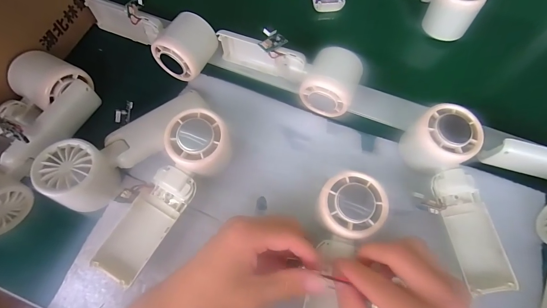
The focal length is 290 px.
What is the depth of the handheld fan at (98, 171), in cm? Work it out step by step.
Edges: (30, 178), (208, 107)
Real size: about 18.9 cm
Size in pixels = sqrt((208 - 30)^2 + (178 - 107)^2) = 192 px
Distance = focal length * real size / size in pixels = 290 * 18.9 / 192 = 28.5 cm
